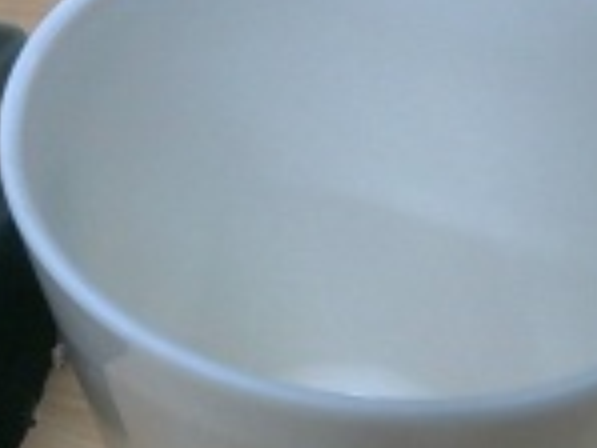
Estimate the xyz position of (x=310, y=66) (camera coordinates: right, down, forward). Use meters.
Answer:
(0.002, -0.021, 0.112)

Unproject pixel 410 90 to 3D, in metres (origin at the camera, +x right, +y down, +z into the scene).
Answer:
(0.015, -0.018, 0.115)

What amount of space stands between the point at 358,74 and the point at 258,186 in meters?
0.023

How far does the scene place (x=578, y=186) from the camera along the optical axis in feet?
0.343

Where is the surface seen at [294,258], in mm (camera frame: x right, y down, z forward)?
(-1, 5, 140)

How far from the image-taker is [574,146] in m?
0.102

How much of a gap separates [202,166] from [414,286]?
0.148 feet

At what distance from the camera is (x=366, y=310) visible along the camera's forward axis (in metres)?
0.150

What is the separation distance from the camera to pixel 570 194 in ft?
0.350

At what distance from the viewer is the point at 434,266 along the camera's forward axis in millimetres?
137

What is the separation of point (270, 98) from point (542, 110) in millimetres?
34

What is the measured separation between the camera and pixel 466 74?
109 millimetres

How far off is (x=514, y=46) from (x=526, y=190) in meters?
0.021

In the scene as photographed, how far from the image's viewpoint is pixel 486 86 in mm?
109

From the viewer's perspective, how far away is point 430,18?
0.346 ft

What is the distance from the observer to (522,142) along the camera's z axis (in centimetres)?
11.0
